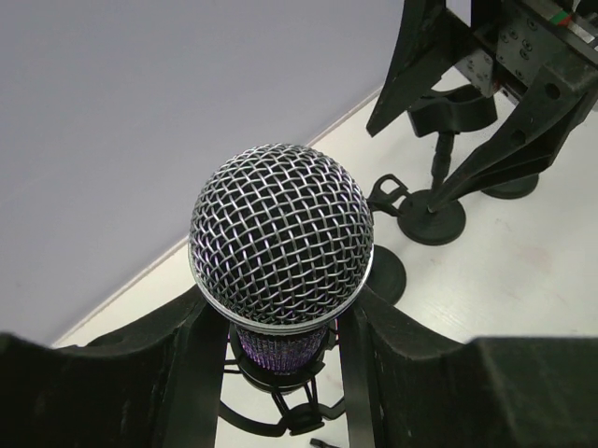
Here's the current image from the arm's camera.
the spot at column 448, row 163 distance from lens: 20 inches
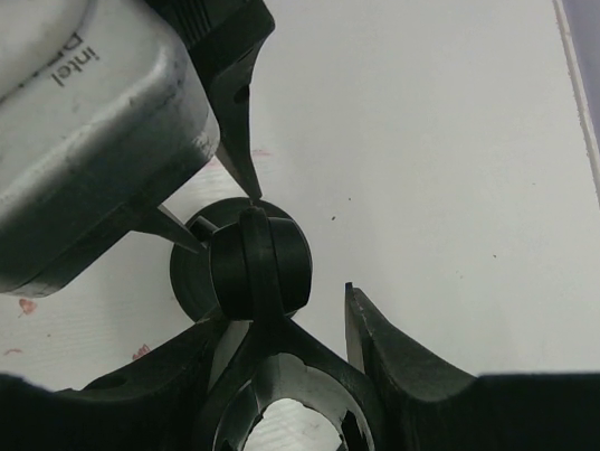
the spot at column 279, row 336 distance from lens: 4 inches
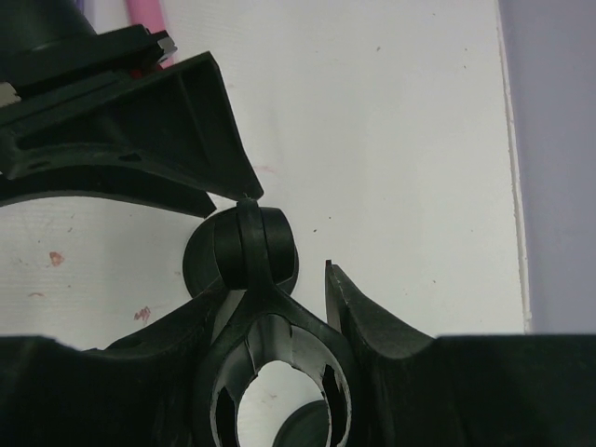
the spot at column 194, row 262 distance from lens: 14 inches
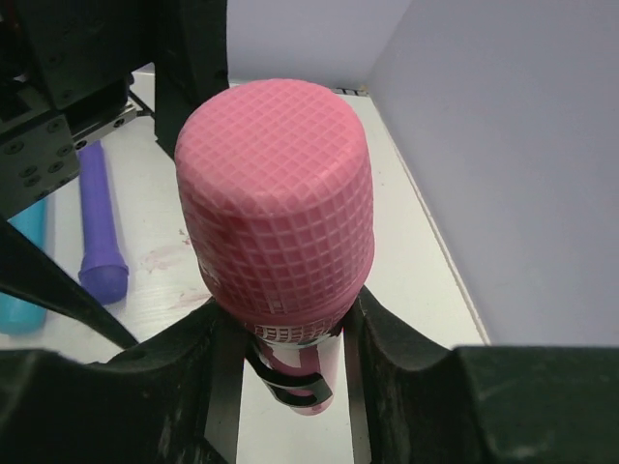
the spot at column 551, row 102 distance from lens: 20 inches
